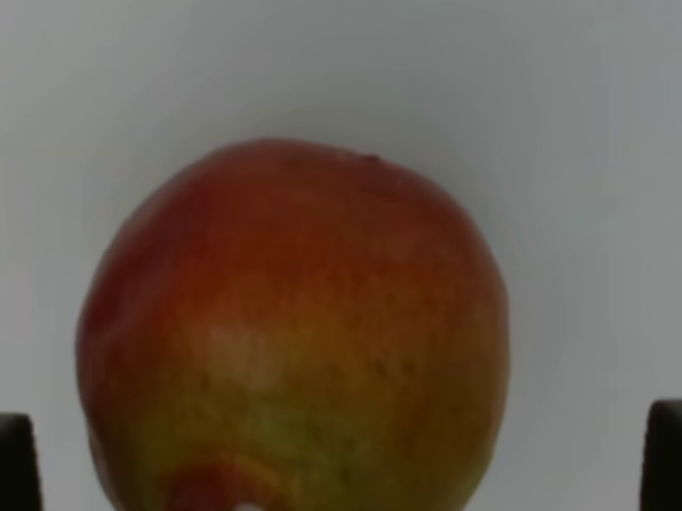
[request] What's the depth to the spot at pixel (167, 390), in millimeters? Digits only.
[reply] 125
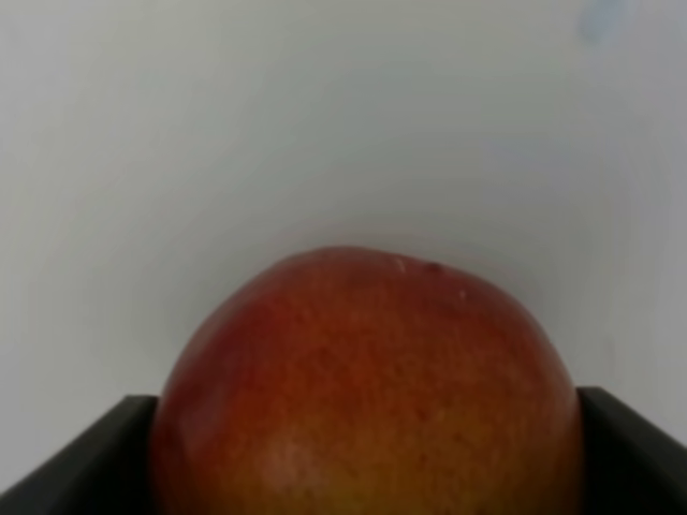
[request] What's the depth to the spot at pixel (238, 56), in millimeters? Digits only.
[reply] 132
